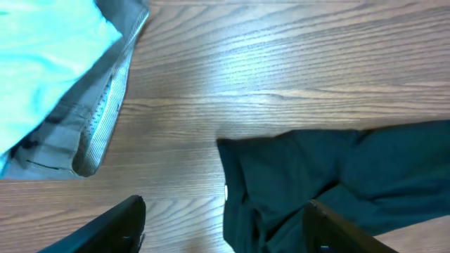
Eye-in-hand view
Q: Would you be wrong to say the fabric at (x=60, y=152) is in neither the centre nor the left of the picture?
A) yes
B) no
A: A
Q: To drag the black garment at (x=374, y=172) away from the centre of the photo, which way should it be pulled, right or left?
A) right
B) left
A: A
